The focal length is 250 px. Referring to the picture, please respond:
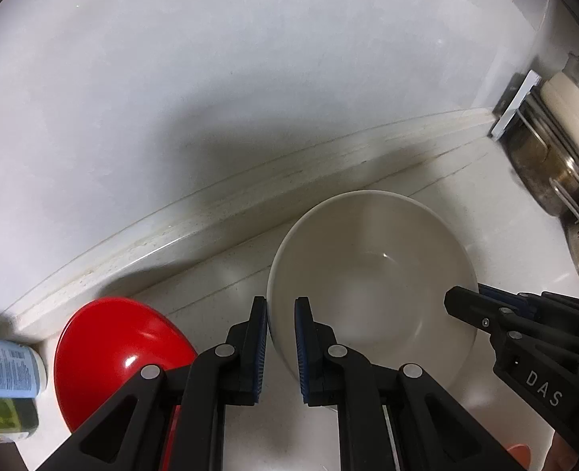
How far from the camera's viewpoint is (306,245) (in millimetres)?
143

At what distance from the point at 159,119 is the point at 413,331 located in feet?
0.642

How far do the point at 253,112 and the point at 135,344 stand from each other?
0.160m

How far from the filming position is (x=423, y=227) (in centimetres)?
14.5

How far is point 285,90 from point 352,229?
3.78 inches

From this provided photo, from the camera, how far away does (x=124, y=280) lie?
15.3cm

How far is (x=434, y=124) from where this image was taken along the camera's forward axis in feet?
0.686

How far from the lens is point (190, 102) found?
0.093 m

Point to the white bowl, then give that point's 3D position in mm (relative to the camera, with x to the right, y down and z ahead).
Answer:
(375,278), at (63, 31, 169)

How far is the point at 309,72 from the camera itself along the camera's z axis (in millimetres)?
109

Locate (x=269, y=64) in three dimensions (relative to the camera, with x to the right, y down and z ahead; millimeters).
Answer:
(-9, -81, 95)

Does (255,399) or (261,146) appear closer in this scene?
(255,399)

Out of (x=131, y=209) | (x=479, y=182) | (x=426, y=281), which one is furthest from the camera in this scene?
(x=479, y=182)

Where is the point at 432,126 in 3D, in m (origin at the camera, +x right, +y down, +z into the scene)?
(0.151, -0.115, 0.209)

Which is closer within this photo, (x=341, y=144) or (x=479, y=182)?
(x=341, y=144)

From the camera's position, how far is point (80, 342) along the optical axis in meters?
0.105

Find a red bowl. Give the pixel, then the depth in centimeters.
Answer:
(119,350), 12.6 centimeters

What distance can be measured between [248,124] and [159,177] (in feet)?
0.187

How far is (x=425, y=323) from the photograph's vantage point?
14.2 cm
